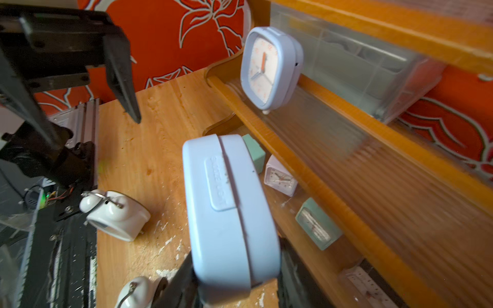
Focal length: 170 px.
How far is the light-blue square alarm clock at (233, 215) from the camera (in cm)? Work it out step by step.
Real size ~ 3.7 cm
Edges: (188, 224), (269, 208)
Size in the image = sqrt((269 - 188)**2 + (224 - 208)**2) = 83 px
Distance from the camera = focal length * real size / size in the image = 170 * 3.7 / 83 = 7.6 cm
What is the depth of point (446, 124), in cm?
38.1
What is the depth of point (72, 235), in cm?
34.1
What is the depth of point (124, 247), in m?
0.320
